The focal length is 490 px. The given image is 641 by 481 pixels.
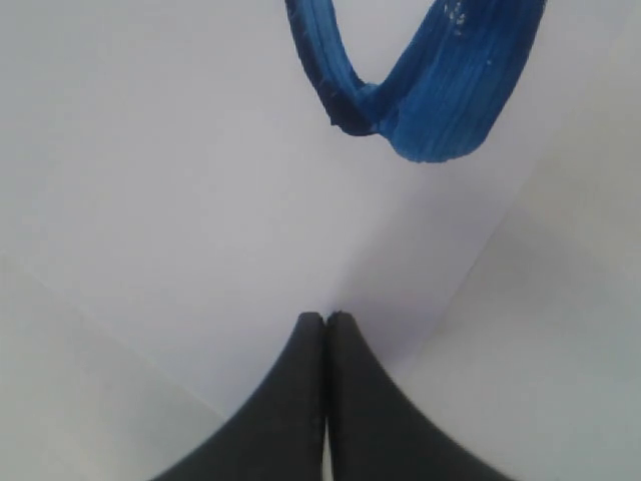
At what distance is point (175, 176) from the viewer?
144 millimetres

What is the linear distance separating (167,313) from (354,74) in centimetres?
8.7

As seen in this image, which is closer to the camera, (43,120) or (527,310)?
(527,310)

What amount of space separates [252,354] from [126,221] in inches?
2.06

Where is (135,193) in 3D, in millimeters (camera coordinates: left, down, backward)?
(53, -7, -143)

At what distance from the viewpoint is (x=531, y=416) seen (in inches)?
4.85

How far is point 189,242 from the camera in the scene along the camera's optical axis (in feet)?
0.456

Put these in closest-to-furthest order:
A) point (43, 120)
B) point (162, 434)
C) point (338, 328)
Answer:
point (338, 328)
point (162, 434)
point (43, 120)

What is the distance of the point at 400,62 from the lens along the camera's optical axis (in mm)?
147

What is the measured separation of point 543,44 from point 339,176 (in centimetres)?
7.3

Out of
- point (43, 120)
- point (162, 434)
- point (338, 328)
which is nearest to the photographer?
point (338, 328)

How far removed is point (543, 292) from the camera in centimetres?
13.1

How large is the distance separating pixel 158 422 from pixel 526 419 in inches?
3.64

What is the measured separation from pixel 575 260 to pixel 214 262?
0.320 ft

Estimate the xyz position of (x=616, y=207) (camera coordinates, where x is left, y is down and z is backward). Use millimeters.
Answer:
(-81, -3, -136)

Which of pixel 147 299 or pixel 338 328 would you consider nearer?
pixel 338 328

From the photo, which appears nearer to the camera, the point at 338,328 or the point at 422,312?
the point at 338,328

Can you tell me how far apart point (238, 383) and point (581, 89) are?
0.127m

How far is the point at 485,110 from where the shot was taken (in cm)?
14.2

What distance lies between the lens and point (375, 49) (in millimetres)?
151

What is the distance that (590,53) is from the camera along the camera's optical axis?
0.147 metres

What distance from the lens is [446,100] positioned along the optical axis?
142 millimetres

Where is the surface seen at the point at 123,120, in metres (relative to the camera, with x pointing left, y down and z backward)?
(0.059, -0.029, -0.150)
